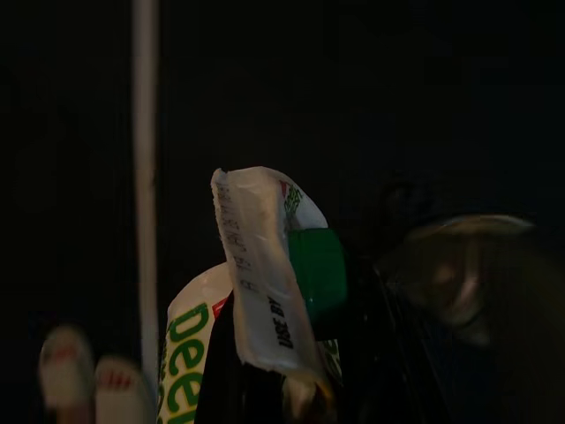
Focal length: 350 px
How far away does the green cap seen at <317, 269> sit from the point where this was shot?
Around 7.6 cm.
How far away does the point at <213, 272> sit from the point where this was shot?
Around 11.8 cm.
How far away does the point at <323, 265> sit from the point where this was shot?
Around 7.7 cm.
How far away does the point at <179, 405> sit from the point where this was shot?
Around 10.6 cm.
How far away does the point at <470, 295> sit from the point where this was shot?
Around 23.8 cm.
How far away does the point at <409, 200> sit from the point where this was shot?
Around 57.4 cm.
